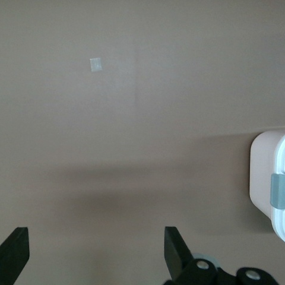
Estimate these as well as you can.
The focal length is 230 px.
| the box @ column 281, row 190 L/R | right |
